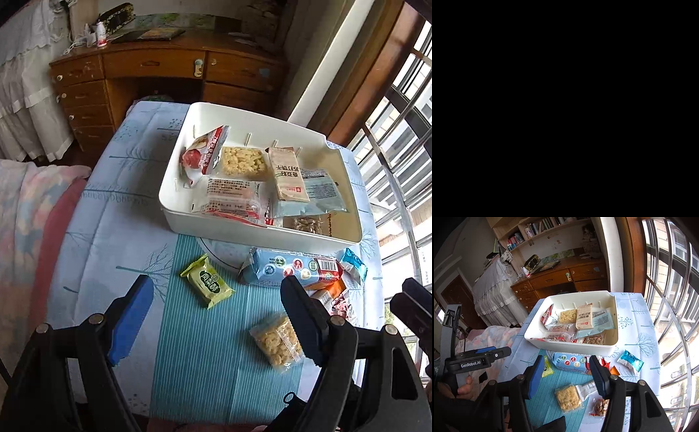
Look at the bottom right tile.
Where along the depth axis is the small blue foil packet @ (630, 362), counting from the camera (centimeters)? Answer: 23.6 cm
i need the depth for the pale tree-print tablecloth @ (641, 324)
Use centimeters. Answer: 31.3 cm
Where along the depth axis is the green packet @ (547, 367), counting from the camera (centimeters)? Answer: 32.2 cm
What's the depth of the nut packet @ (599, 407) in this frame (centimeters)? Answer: 19.3 cm
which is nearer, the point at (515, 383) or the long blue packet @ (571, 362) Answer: The point at (515, 383)
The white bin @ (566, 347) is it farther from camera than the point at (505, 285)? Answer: Nope
